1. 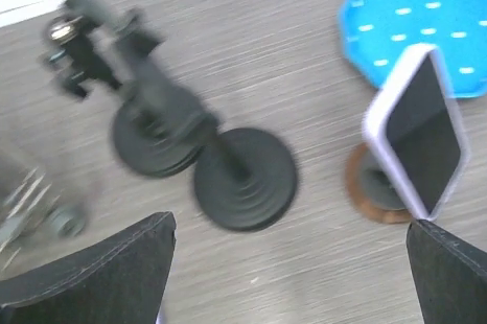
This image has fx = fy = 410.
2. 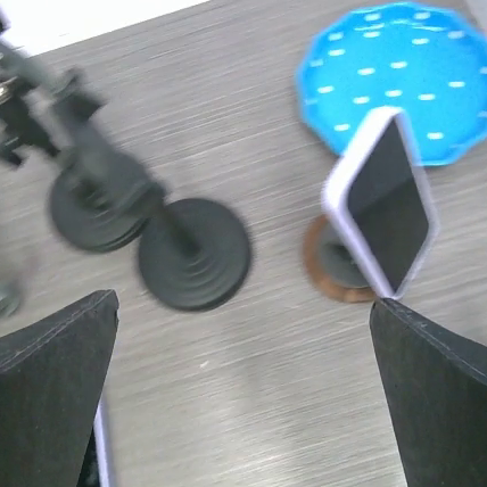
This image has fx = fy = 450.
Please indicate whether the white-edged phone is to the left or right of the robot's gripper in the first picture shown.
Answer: Right
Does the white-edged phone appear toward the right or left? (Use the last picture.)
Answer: Right
